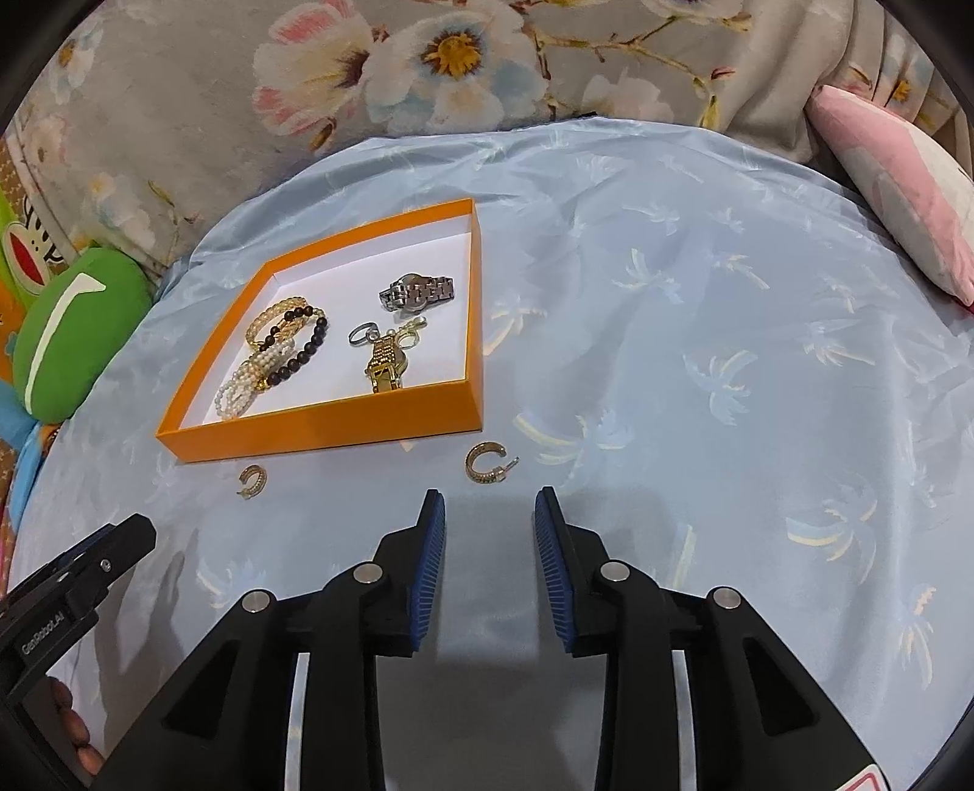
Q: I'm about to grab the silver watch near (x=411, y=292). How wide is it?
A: around 24 millimeters
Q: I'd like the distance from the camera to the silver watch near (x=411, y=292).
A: around 218 millimeters
